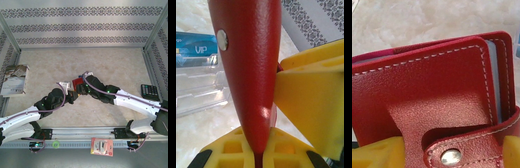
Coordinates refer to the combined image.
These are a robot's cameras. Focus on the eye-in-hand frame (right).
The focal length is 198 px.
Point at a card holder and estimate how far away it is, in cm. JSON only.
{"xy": [423, 94], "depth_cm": 8.4}
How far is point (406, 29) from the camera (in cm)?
40.2
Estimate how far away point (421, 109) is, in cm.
8.6
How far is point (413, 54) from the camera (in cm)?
7.8
